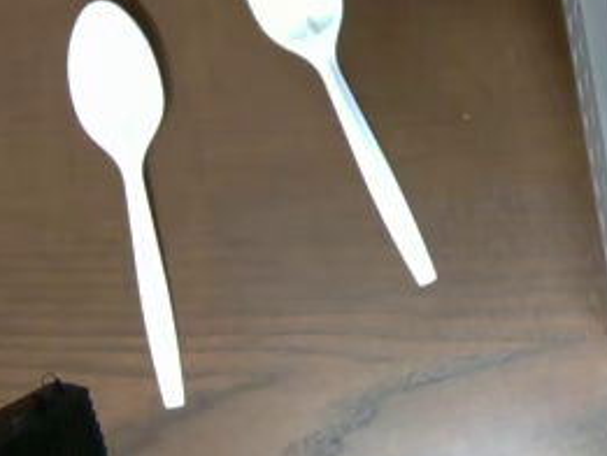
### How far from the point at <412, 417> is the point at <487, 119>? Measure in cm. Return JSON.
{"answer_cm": 12.8}

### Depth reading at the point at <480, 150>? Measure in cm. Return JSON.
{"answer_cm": 31.1}

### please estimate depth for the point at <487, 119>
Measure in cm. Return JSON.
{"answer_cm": 31.0}

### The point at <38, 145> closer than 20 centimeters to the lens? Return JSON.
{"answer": false}

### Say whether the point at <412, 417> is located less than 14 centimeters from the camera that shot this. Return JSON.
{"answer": false}

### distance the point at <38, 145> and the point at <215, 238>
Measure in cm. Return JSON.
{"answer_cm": 8.6}

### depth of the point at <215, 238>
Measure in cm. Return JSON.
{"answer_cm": 33.0}

